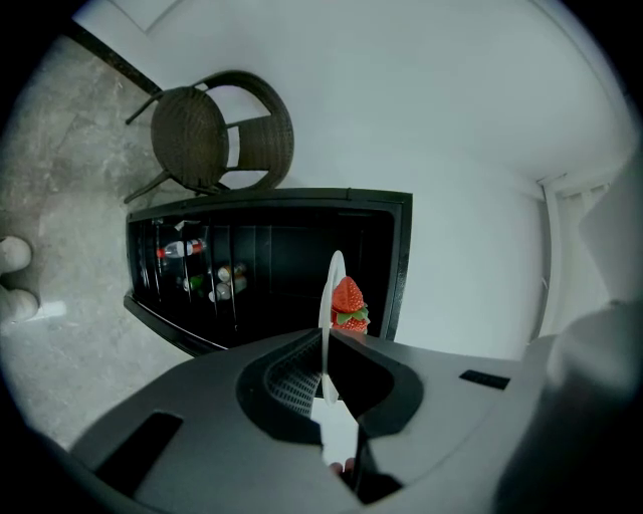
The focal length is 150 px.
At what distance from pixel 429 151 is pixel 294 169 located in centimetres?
81.8

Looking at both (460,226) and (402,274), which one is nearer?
(402,274)

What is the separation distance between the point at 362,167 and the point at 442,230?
57.9 centimetres

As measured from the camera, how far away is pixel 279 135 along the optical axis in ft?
1.943

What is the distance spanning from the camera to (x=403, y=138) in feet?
2.281

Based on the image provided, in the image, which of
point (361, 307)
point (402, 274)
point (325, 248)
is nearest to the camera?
point (361, 307)

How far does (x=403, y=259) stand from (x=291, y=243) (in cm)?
40.5

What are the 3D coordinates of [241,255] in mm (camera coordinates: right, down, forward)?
(-341, -3, 596)

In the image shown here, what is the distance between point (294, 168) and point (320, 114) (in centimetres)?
36.7

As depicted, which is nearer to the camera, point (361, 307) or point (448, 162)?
point (361, 307)

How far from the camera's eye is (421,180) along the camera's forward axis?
2.345 feet

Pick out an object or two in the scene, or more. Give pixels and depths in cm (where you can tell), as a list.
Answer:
- plate (329, 302)
- strawberry (349, 300): 13.3 cm

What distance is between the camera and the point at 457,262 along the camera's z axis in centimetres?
71.2

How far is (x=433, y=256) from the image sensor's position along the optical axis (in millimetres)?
739

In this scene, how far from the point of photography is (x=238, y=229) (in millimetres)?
587

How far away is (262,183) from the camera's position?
0.597 m

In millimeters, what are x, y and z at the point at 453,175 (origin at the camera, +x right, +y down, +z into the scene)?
(786, -487, 674)

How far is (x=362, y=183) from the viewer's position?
770mm
